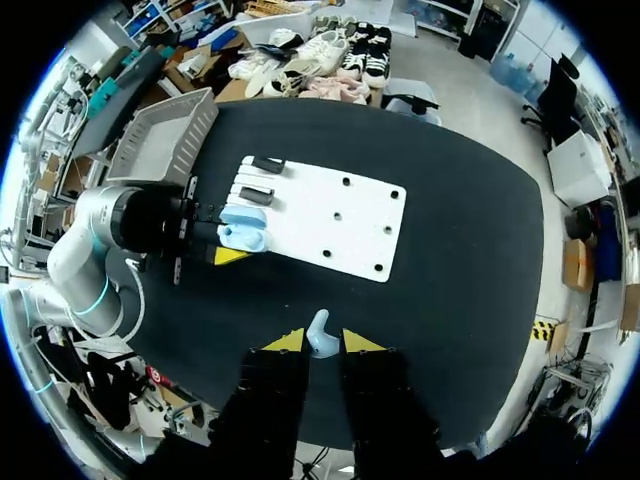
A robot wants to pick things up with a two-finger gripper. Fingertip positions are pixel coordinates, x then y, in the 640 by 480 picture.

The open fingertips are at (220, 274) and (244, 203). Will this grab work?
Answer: Yes

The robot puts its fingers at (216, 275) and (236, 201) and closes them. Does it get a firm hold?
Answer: Yes

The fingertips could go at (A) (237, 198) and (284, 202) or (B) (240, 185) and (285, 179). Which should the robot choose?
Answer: A

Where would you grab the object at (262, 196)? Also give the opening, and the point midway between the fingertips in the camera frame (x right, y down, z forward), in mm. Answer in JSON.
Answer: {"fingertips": [[237, 197], [285, 200]], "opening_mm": 90, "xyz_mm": [-107, -87, 334]}

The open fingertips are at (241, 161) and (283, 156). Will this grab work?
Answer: No

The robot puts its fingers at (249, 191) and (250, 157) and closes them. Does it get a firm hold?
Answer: No

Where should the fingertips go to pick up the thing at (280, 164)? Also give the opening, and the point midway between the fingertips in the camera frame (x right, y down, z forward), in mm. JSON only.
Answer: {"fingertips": [[267, 178], [276, 157]], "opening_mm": 42, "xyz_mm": [-92, -145, 338]}

